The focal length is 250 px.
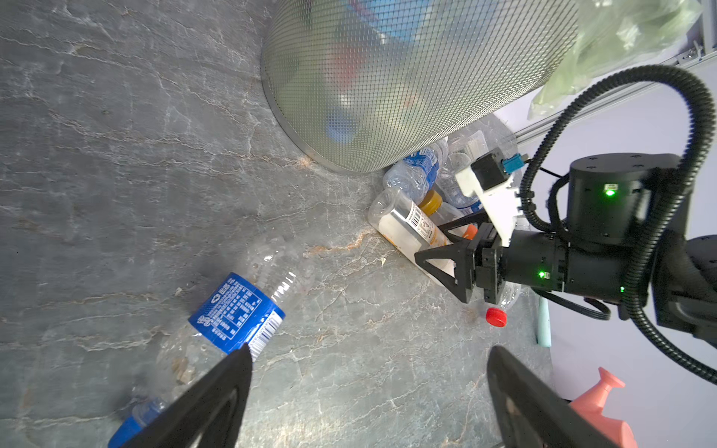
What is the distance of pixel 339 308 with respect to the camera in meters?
0.29

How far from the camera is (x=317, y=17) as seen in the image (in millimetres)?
198

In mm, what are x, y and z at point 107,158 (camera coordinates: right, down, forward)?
(-199, -45, 197)

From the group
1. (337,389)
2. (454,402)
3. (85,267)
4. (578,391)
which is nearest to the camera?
(85,267)

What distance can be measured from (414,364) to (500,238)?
195mm

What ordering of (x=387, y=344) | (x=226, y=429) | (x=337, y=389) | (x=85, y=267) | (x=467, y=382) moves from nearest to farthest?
(x=226, y=429)
(x=85, y=267)
(x=337, y=389)
(x=387, y=344)
(x=467, y=382)

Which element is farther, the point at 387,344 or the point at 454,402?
the point at 454,402

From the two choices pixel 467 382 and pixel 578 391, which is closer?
pixel 467 382

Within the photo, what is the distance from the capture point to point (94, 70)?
203 mm

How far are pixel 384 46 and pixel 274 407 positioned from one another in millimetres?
298

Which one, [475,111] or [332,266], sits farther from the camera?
[332,266]

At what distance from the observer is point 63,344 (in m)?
0.16

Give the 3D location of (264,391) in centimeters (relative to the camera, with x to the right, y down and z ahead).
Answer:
(-8.9, 14.5, 22.8)

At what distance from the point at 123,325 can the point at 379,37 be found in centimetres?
26.8

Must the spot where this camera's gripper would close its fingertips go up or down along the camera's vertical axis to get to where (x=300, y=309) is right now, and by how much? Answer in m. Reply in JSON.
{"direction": "down", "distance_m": 0.037}

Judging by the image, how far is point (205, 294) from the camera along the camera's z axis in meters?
0.22

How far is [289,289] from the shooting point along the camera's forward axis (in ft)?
0.85

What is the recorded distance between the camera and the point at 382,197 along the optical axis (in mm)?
340

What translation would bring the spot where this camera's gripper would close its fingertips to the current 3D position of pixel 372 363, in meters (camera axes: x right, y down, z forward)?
(0.012, 0.110, 0.208)

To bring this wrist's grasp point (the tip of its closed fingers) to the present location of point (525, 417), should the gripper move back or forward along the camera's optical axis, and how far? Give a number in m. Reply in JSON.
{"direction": "back", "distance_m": 0.021}

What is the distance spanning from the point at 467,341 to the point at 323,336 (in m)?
0.28

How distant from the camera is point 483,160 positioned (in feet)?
0.84

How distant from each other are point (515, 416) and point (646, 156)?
250 millimetres

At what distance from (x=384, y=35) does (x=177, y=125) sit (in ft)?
0.64

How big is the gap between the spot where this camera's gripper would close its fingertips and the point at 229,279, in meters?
0.14

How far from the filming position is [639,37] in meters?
0.13

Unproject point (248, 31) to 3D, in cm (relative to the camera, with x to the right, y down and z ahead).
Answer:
(-13.5, -20.7, 29.7)
